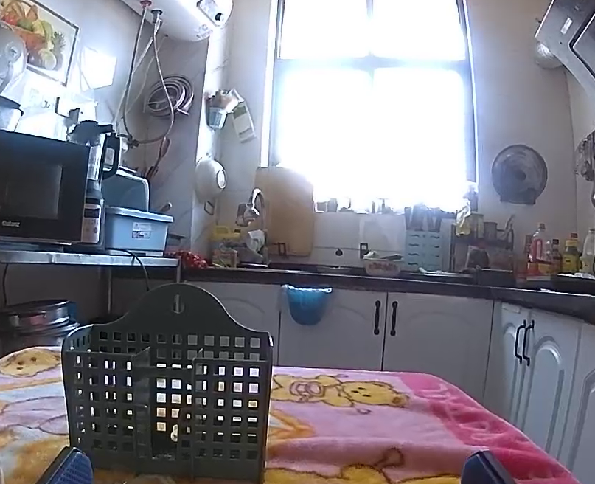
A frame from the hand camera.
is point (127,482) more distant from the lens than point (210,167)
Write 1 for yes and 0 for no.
0
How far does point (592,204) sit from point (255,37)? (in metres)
2.02
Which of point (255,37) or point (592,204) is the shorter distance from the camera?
point (592,204)
